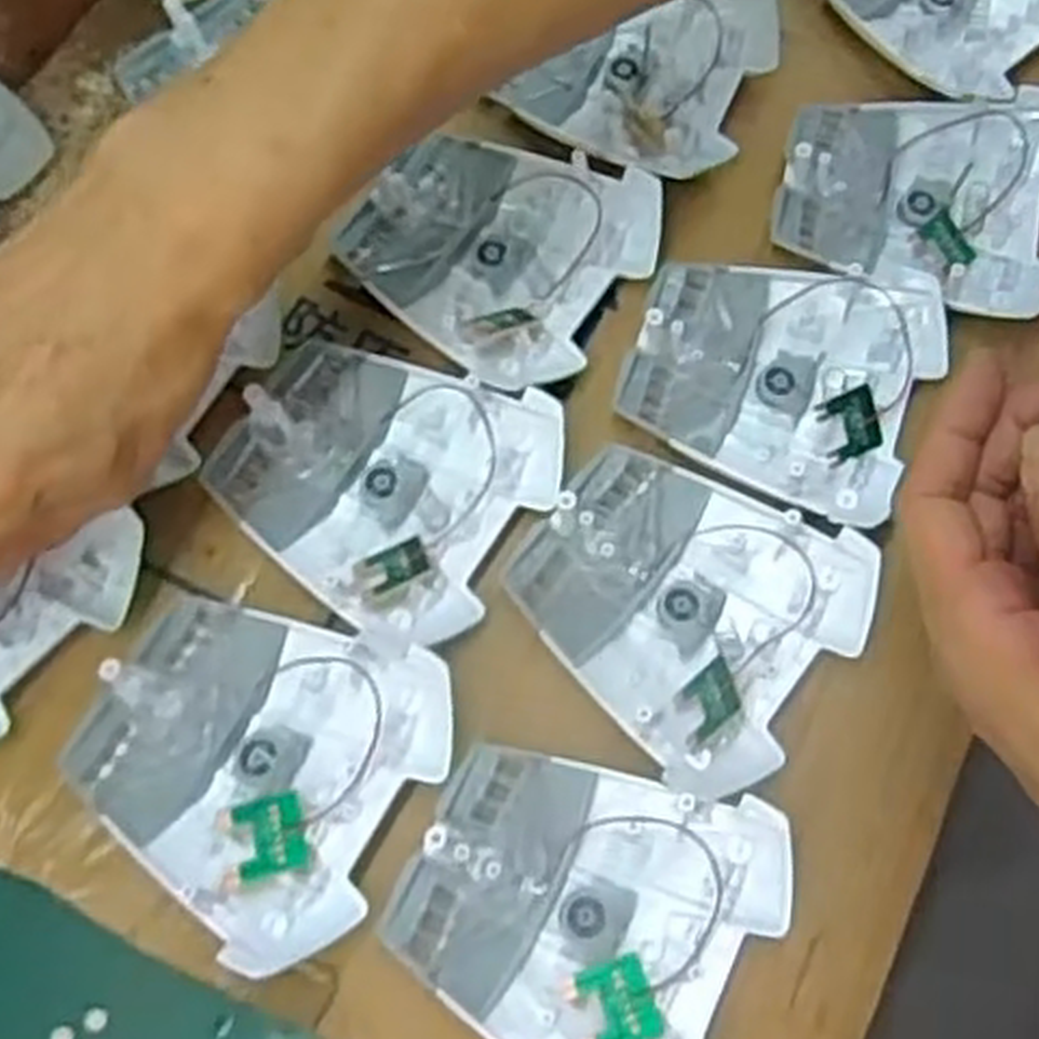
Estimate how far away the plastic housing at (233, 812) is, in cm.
38.2
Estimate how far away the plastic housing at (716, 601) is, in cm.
41.2
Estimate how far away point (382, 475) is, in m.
0.413
